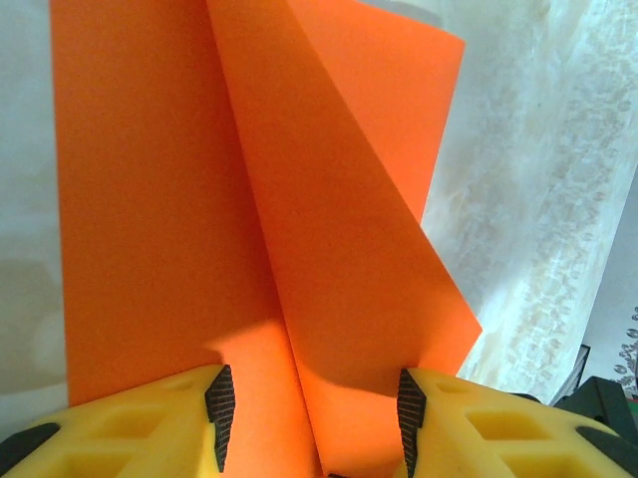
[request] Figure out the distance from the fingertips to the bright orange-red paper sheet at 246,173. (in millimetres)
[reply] 52 millimeters
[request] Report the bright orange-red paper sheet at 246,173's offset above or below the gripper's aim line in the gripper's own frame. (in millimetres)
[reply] up 49 millimeters
